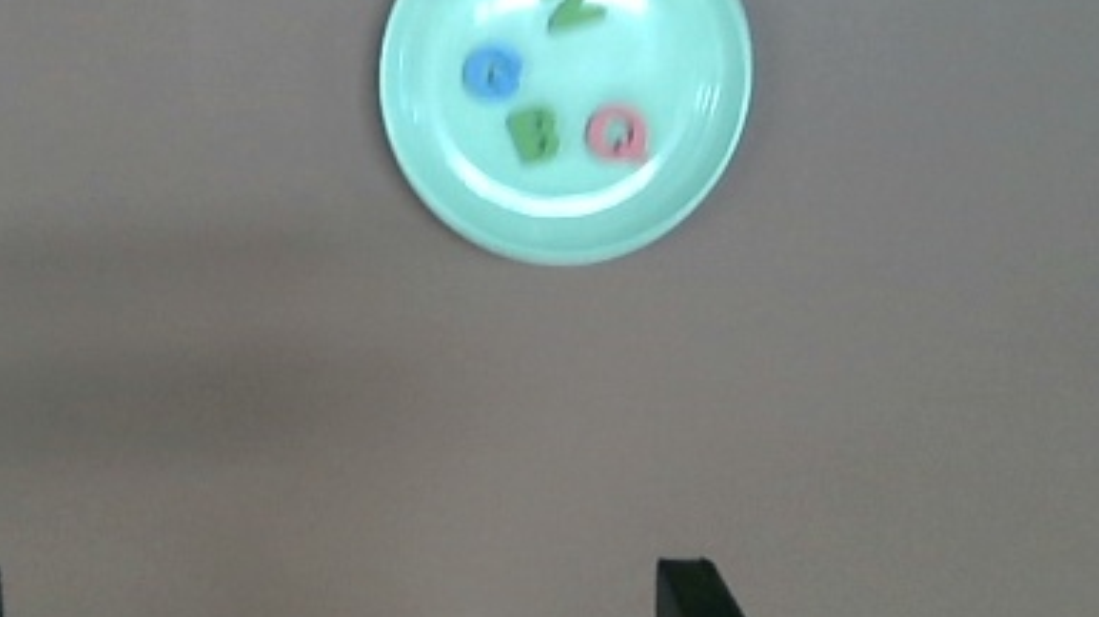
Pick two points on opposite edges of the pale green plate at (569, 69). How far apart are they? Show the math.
Physical size: about 20.0 cm
Edges: (378, 74), (752, 74)
Apparent size = 752 - 378 = 374 px
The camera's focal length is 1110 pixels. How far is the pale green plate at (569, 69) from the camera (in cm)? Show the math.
Distance from the camera = focal length * physical size / apparent size = 1110 * 20.0 / 374 = 59.4 cm
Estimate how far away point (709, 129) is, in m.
0.60
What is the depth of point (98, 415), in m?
0.63
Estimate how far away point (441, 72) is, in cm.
60.4
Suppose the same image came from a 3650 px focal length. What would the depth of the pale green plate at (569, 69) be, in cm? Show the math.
Distance from the camera = focal length * physical size / apparent size = 3650 * 20.0 / 374 = 195.2 cm
